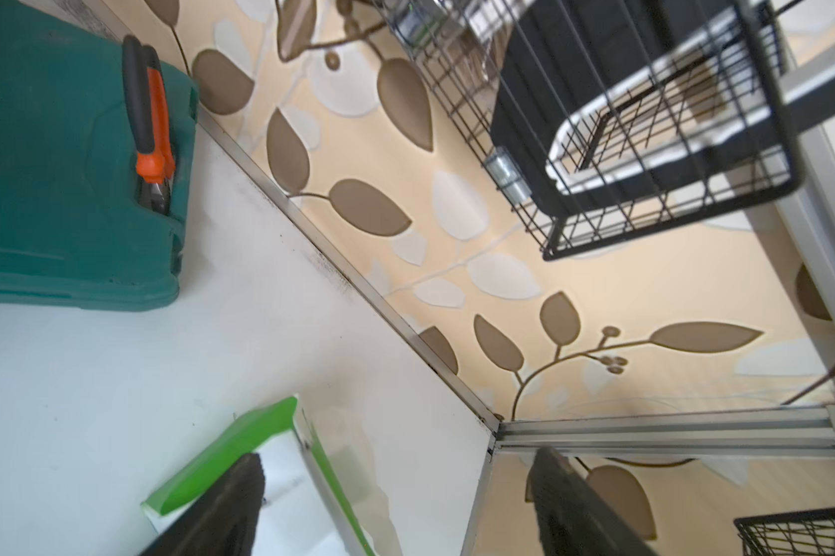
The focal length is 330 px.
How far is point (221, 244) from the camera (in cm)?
39.7
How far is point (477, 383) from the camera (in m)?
0.573
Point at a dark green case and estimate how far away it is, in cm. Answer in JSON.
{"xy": [29, 225], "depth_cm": 25.4}
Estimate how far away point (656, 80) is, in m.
0.118
